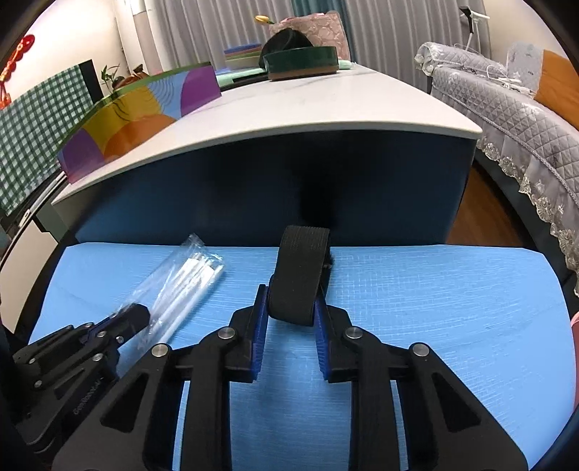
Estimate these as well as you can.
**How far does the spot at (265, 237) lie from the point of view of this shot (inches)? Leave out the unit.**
6.8

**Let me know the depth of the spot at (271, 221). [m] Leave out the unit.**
0.160

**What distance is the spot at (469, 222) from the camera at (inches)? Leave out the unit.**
21.3

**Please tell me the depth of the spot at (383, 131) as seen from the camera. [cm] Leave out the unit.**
9.8

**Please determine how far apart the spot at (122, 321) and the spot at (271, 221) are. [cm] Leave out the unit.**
13.1

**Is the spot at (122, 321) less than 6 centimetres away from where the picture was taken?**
no

